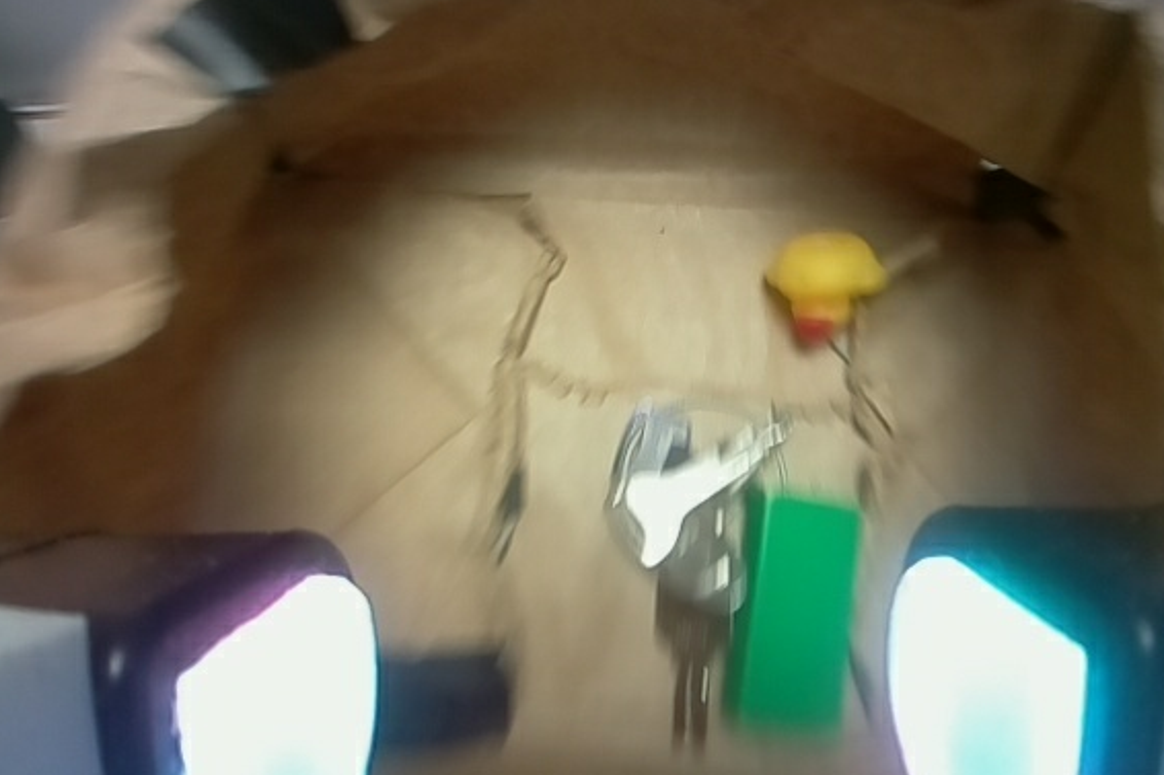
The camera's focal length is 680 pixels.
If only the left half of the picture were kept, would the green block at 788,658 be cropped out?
yes
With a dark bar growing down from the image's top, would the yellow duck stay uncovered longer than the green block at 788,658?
no
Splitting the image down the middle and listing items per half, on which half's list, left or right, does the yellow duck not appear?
left
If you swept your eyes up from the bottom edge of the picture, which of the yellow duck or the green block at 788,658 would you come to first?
the green block
